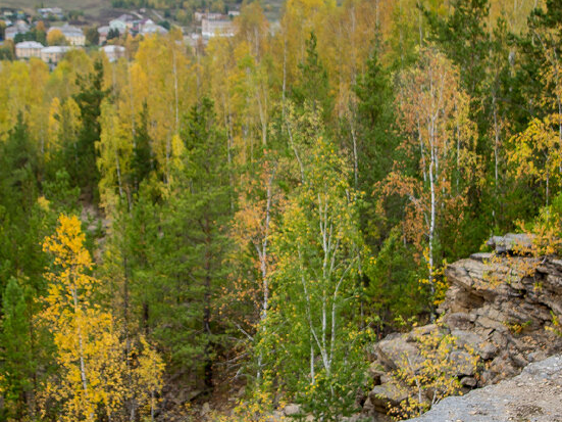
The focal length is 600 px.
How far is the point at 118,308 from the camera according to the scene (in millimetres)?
25601

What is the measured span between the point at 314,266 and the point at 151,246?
10.7 m

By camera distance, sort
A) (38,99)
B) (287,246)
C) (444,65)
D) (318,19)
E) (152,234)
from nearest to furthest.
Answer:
(287,246) → (444,65) → (152,234) → (318,19) → (38,99)

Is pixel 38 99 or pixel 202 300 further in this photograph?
pixel 38 99

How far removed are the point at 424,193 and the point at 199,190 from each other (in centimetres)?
954

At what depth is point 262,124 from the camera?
38.8 meters

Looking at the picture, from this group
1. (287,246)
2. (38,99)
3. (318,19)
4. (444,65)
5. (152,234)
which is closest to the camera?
(287,246)

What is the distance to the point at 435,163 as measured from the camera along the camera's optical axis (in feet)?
73.6

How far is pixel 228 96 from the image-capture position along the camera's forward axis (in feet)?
146

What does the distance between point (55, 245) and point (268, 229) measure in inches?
327

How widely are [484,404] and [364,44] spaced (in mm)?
36106

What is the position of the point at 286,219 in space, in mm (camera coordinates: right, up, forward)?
(151, -294, 18924)

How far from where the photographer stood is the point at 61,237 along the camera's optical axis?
17820mm

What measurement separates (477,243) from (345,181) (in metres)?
5.79

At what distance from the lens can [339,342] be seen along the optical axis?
53.3 feet

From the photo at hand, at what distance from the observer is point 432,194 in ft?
70.0

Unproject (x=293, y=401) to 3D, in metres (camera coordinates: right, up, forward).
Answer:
(0.40, -6.25, 19.32)

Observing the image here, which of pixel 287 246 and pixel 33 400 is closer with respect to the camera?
pixel 287 246

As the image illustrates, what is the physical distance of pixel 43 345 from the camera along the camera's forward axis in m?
22.1

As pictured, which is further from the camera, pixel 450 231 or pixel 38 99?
pixel 38 99

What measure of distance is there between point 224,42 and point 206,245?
30.0 metres

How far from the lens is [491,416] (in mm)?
11292

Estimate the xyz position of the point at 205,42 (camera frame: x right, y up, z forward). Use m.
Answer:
(-9.19, 20.16, 74.60)
